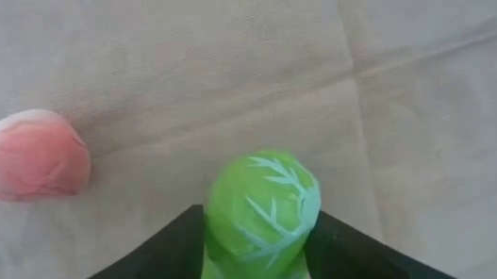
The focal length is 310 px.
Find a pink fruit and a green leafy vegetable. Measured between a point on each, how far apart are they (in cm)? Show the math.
Pink fruit: pixel (28, 155), depth ≈ 8.9 cm
Green leafy vegetable: pixel (260, 221), depth ≈ 9.0 cm
Difference in the image plane ≈ 7.0 cm
Depth difference = 9.0 − 8.9 = 0.1 cm
Total distance = √(difference in the image plane² + depth difference²) = √(7.0² + 0.1²) = 7.0 cm
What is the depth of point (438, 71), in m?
0.127
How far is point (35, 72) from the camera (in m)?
0.109
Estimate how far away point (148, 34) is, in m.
0.113
